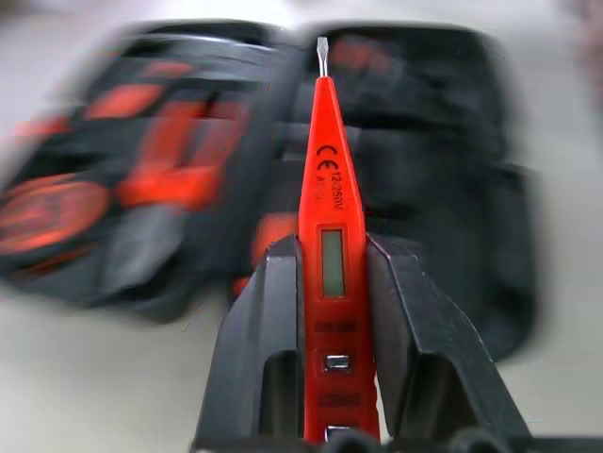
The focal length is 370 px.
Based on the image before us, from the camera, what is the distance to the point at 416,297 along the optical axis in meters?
0.07

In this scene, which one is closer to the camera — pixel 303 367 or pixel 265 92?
pixel 303 367

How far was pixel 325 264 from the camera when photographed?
0.09 metres

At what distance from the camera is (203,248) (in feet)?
0.57

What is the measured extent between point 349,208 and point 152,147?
6.63 inches

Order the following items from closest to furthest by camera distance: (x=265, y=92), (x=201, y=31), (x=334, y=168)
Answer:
(x=334, y=168), (x=265, y=92), (x=201, y=31)

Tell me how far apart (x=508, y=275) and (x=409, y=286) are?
0.11 meters

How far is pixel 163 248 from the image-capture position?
0.588ft

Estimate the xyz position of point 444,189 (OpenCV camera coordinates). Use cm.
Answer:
(7.8, -2.1, 20.3)

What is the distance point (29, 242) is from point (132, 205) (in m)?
0.05

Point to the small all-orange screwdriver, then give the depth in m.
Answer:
(331, 255), 0.088 m

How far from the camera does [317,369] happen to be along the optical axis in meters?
0.08

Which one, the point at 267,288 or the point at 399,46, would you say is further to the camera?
the point at 399,46

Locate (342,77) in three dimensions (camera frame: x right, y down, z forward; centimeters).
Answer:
(2.7, -10.1, 24.8)

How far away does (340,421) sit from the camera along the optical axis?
0.266 feet

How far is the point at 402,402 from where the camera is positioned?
0.06 meters

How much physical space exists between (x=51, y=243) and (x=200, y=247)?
7.9 centimetres

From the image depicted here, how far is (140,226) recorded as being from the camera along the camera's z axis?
187 mm
